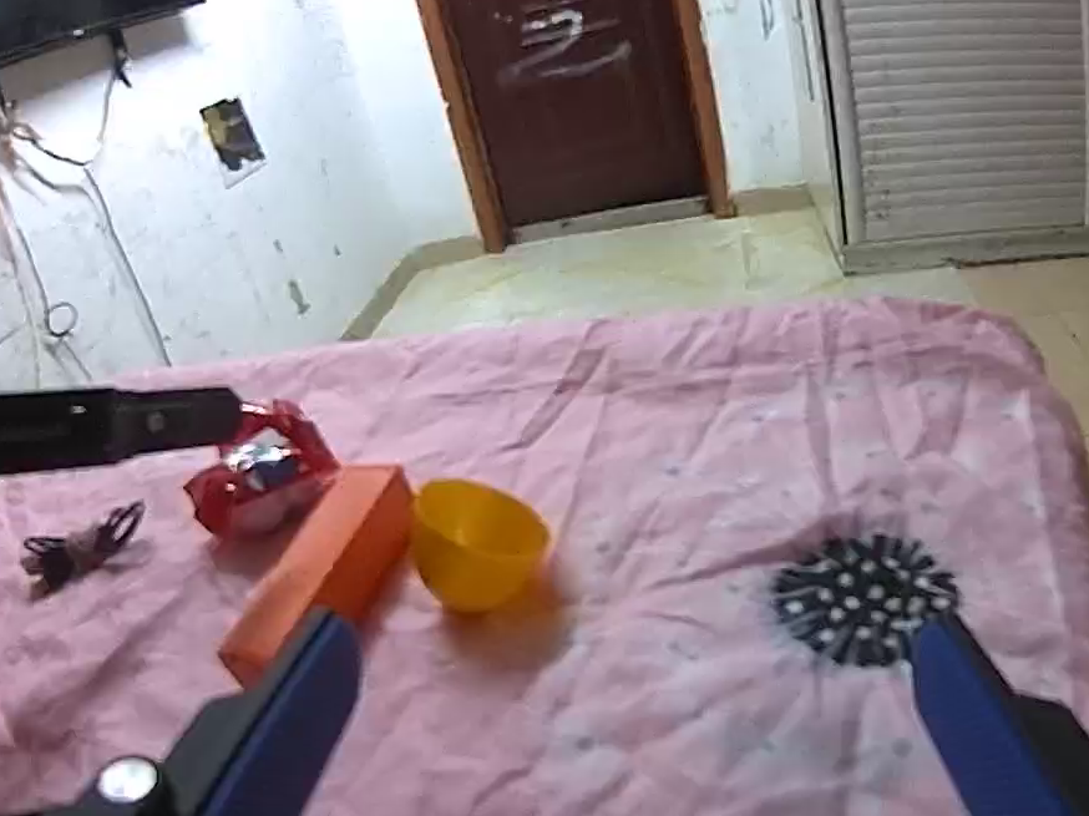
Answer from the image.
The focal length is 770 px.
[request] Point to the black spiky ball, then give the depth in cm.
[reply] (x=866, y=596), 19.9 centimetres
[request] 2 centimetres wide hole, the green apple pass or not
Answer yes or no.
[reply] I'd need a view that shows the green apple, and this one doesn't.
